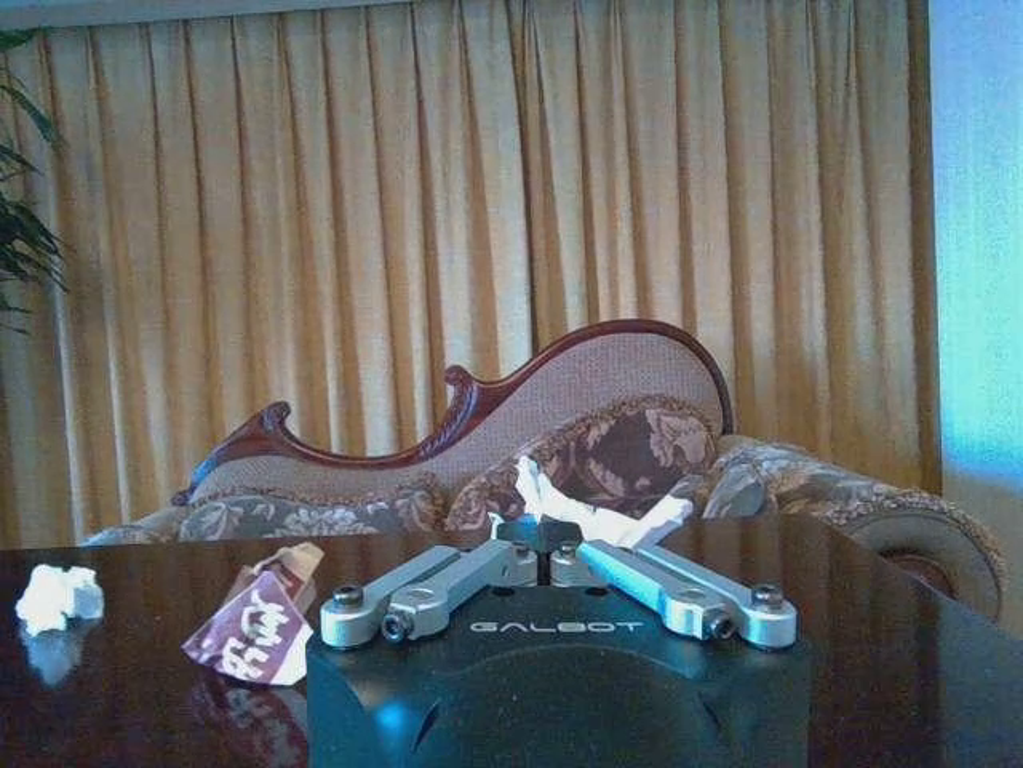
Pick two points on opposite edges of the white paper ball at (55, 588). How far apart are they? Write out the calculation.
Physical size: about 5.4 cm
Opposite edges: (50, 565), (65, 629)
Size in the image = sqrt((65 - 50)^2 + (629 - 565)^2) = 66 px
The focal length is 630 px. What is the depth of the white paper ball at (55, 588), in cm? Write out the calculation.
Depth = focal length * physical size / size in the image = 630 * 5.4 / 66 = 51.5 cm
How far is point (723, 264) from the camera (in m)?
2.409
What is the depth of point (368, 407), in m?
2.464
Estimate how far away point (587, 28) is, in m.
2.389
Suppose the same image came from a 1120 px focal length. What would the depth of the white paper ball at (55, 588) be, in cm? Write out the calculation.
Depth = focal length * physical size / size in the image = 1120 * 5.4 / 66 = 91.6 cm
